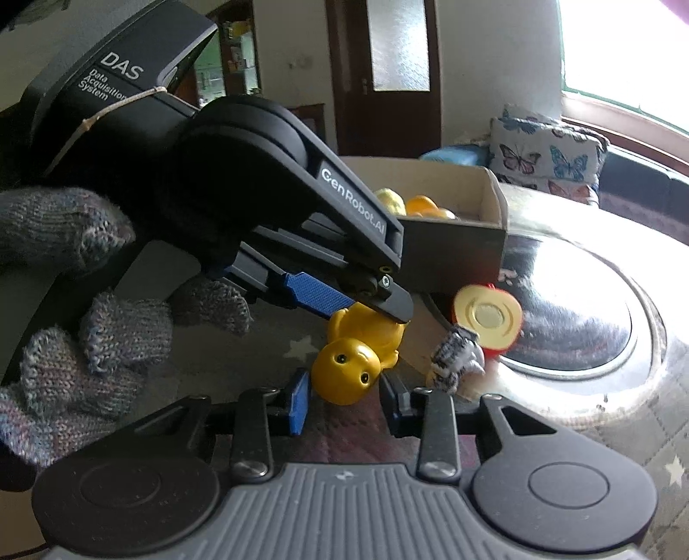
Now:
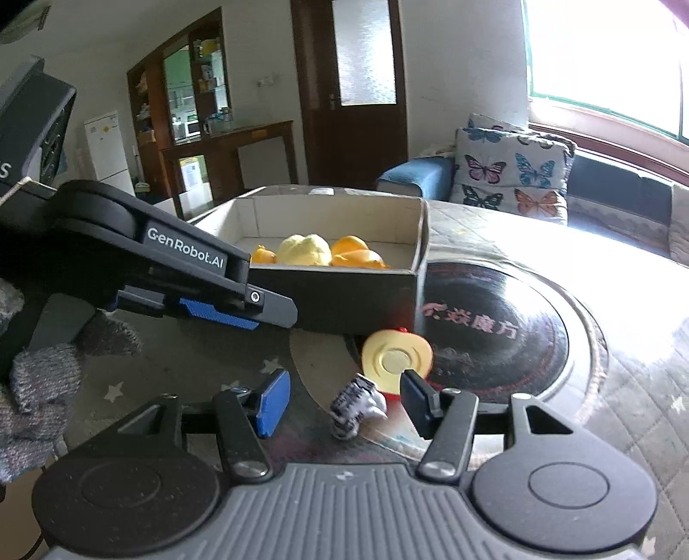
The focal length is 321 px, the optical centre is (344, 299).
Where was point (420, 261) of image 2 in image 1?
[505, 218]
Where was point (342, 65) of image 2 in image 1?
[375, 51]
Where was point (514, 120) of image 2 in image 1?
[548, 113]
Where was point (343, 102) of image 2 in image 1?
[376, 87]
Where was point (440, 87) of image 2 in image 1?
[475, 76]
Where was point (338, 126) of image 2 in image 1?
[370, 110]
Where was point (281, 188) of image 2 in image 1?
hidden
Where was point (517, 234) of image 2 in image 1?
[568, 216]
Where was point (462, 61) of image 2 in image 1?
[497, 51]
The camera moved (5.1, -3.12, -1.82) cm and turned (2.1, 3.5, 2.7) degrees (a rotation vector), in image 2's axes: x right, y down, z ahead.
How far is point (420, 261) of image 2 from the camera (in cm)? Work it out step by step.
Match in image 1: (505, 218)
Lens distortion: too large to triangulate
Depth: about 25.7 cm
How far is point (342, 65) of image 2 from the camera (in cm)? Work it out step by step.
Match in image 1: (375, 51)
Lens distortion: too large to triangulate
Depth: about 208.3 cm
